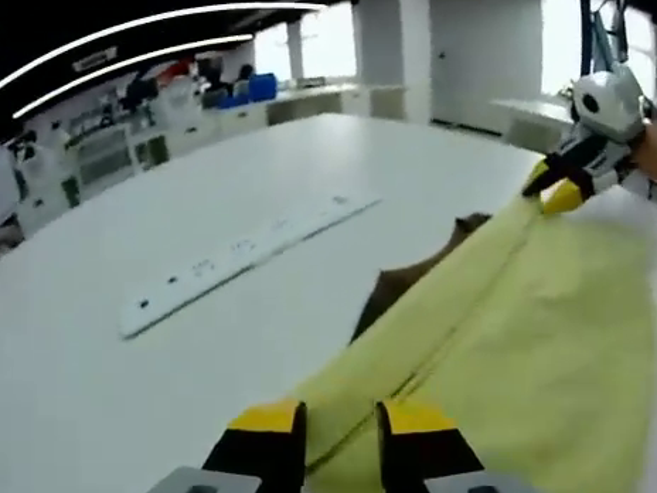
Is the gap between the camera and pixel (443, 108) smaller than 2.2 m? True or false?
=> False.
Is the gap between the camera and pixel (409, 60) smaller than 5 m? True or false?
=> True.
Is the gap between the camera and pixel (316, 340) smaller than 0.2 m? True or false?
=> True.
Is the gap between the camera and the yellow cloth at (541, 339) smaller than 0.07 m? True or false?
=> False.
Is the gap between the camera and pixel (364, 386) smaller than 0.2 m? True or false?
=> True.
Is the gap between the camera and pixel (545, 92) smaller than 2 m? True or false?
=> False.
